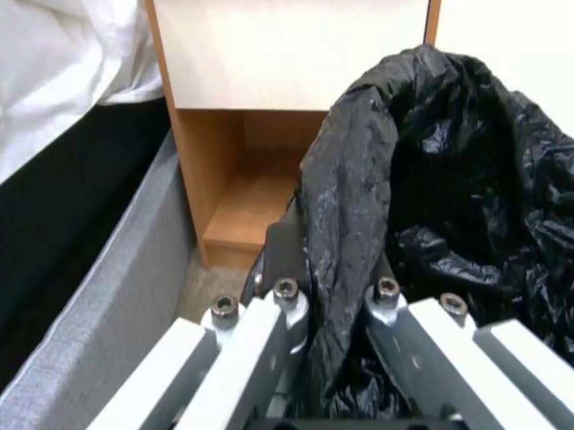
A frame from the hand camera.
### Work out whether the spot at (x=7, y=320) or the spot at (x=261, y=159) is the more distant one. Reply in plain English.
The spot at (x=261, y=159) is further away.

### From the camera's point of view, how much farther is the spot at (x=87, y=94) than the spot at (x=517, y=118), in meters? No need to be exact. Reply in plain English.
The spot at (x=87, y=94) is 0.15 m farther back.

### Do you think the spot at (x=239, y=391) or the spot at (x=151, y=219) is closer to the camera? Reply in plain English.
The spot at (x=239, y=391) is closer to the camera.

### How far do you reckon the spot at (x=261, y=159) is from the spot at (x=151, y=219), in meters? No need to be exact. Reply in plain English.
I'd say 0.37 m.

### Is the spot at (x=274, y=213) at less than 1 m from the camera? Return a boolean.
True

